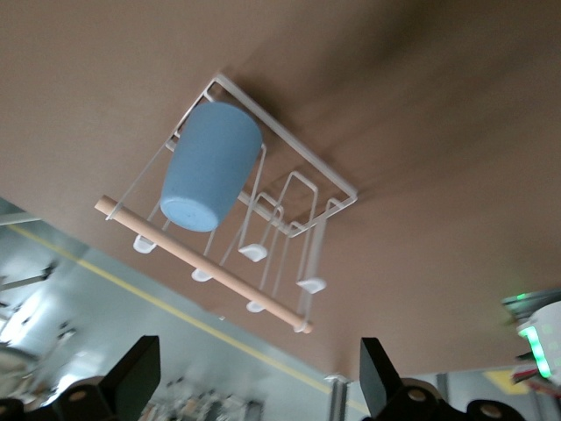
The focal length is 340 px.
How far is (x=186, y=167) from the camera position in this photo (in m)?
0.286

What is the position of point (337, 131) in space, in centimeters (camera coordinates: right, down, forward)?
(6.0, -9.3, 38.0)

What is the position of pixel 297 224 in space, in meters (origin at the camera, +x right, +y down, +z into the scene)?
(0.021, 0.014, 0.505)

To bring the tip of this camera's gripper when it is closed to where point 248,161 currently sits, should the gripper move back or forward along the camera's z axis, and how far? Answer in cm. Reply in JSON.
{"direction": "forward", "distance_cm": 15.9}

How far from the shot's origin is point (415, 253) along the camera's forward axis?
507 millimetres

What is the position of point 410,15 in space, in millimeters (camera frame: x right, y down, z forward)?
(107, -166, 282)

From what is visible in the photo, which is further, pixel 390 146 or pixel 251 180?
pixel 251 180

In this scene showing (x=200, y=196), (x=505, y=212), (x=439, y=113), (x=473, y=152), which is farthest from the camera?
(x=505, y=212)

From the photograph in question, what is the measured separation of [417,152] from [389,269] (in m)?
0.236

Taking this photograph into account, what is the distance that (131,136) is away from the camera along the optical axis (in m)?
0.453

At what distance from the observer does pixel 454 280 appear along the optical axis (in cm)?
53.6

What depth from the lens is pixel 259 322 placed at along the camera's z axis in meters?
0.824

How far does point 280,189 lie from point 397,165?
0.513 ft

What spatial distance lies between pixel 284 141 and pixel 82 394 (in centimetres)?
34.0

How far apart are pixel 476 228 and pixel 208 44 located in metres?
0.394

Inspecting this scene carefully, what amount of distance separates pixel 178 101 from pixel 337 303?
471 mm

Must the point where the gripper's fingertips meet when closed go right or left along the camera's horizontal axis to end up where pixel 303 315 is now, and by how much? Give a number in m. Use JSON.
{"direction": "right", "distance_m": 0.033}

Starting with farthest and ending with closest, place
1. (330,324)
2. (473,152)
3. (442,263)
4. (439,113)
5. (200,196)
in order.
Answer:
(330,324) → (442,263) → (473,152) → (439,113) → (200,196)

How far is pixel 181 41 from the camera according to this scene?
34.1cm

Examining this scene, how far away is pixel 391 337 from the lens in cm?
73.1

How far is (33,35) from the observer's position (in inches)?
14.61

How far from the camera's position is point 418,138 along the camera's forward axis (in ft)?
1.196

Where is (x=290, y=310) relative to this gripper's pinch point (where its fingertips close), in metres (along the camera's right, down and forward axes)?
(0.018, 0.042, 0.204)

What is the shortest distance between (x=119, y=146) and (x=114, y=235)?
25.6 cm

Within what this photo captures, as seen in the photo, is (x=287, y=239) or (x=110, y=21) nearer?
(x=110, y=21)

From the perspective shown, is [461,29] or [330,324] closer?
[461,29]

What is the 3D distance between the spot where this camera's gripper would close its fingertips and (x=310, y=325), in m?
0.230
